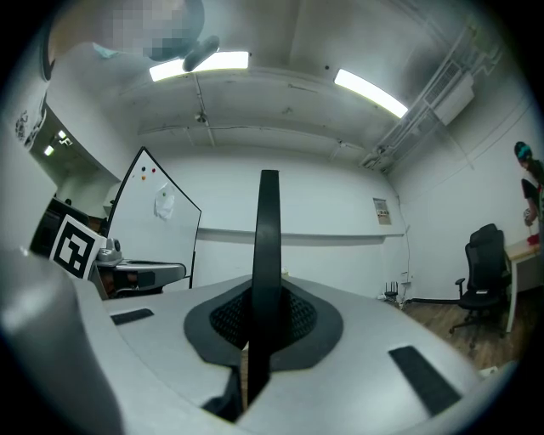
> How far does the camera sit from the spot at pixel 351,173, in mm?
2273 millimetres
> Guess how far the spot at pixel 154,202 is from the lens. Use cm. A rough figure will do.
74 centimetres
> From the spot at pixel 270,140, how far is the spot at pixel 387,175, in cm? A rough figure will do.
289 centimetres
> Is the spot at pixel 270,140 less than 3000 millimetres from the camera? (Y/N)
Y
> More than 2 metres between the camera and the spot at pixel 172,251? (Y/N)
N
